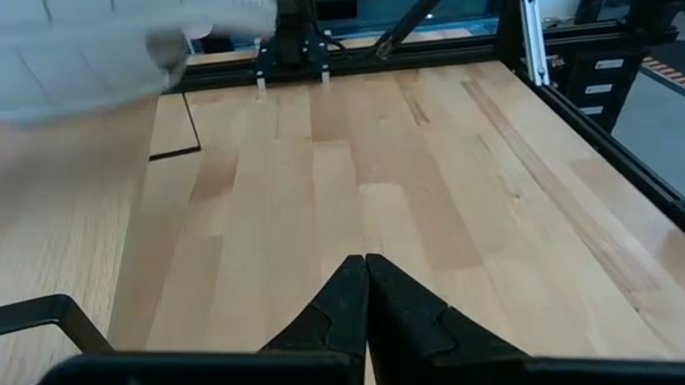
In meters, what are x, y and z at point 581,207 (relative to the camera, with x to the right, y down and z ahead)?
(0.236, 0.015, 0.410)

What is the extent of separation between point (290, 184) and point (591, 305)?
0.305m

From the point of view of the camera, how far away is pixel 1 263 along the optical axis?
18.3cm

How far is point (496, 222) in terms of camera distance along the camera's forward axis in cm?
39.8

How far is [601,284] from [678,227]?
0.379ft

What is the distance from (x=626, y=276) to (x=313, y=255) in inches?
10.38

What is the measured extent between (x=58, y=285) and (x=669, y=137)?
208.6 cm

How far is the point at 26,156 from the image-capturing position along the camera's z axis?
25.7 centimetres

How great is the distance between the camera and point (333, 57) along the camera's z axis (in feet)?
2.268

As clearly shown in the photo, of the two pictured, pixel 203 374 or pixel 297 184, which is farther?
pixel 297 184

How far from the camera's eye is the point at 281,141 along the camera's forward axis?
53.7 cm

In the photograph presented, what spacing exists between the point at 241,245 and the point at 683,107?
2.189 metres

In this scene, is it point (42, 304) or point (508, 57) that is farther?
point (508, 57)

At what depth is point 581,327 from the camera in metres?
0.305

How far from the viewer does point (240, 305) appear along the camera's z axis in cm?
33.3

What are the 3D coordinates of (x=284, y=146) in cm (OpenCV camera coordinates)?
(-7.7, -6.0, 52.8)

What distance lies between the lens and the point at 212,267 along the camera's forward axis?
1.203 ft

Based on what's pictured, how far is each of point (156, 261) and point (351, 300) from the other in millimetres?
353

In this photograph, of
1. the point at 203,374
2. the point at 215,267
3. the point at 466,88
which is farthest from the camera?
the point at 466,88

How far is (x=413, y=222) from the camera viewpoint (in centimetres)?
40.3

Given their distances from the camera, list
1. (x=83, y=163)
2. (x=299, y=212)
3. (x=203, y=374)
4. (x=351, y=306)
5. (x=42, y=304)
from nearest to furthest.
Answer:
(x=203, y=374) < (x=351, y=306) < (x=42, y=304) < (x=83, y=163) < (x=299, y=212)

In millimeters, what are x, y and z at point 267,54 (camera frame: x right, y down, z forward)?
(-127, -232, 683)

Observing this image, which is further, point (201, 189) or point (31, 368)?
point (201, 189)
